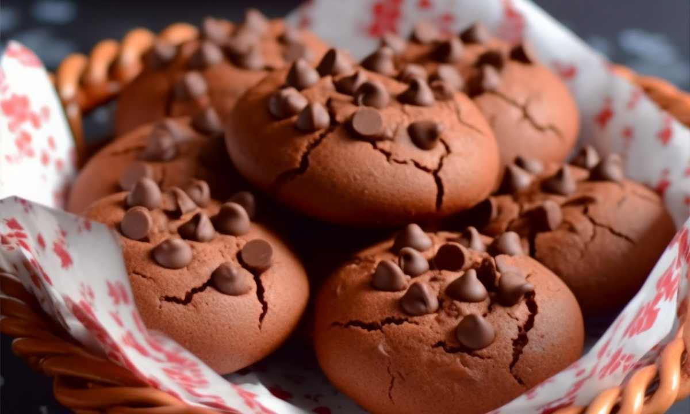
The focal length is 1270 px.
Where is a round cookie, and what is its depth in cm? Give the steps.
Location: (360, 144)
Edge pixels: (227, 123), (497, 167)
Span in the image = sqrt((497 - 227)**2 + (167 - 123)**2) = 274 px
True span ~ 6.8 cm
Distance from the camera = focal length * true span / span in the image = 1270 * 6.8 / 274 = 31.5 cm
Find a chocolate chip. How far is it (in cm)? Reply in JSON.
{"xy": [467, 287], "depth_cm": 29.5}
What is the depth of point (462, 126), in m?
0.329
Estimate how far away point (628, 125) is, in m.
0.391
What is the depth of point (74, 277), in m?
0.283
